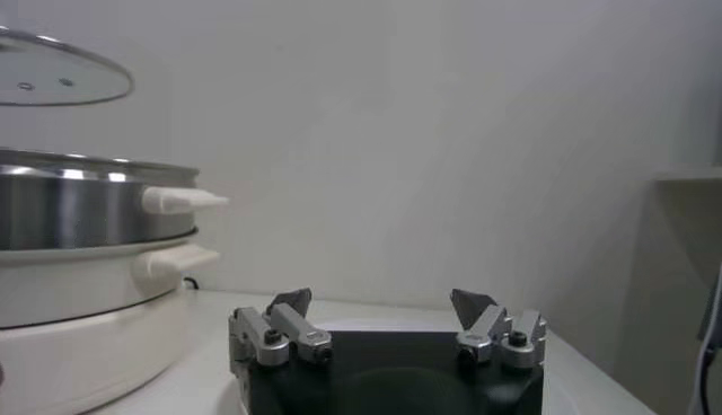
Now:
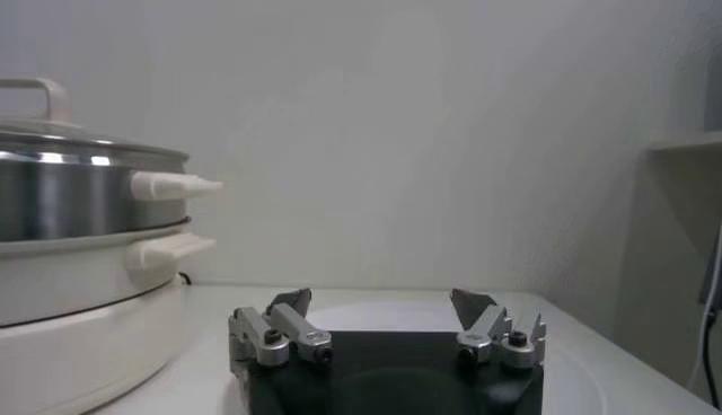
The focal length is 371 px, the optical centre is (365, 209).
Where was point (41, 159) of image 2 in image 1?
[62, 175]
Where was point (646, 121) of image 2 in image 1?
[654, 151]
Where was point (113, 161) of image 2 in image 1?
[128, 178]
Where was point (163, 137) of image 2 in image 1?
[179, 146]
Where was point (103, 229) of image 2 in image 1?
[114, 240]
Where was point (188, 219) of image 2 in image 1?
[196, 230]
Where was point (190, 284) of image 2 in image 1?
[196, 289]
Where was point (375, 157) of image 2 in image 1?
[381, 175]
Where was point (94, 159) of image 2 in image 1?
[111, 176]
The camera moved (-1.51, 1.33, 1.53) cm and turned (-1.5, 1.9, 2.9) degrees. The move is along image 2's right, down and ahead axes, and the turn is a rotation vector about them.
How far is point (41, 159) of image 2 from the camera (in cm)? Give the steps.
Same point in image 1: (62, 175)
Lens distortion: small
With the camera's turn undone = (62, 175) rotated by (1.5, -1.9, -2.9) degrees = (39, 180)
Parallax in y = 180 - 159 = 21 px
Pixels from centre = 180 - 209 = -29 px
Depth = (focal length × move down - pixels from centre × move ahead) / parallax = (371 × 1.33 - (-29) × 1.53) / 21 = (493.43 - (-44.37)) / 21 = 537.8 / 21 = 25.6 cm
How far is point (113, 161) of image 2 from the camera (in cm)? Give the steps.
Same point in image 1: (128, 178)
Lens distortion: small
With the camera's turn undone = (128, 178) rotated by (1.5, -1.9, -2.9) degrees = (108, 180)
Parallax in y = 180 - 161 = 19 px
Pixels from centre = 180 - 209 = -29 px
Depth = (focal length × move down - pixels from centre × move ahead) / parallax = (371 × 1.33 - (-29) × 1.53) / 19 = (493.43 - (-44.37)) / 19 = 537.8 / 19 = 28.3 cm
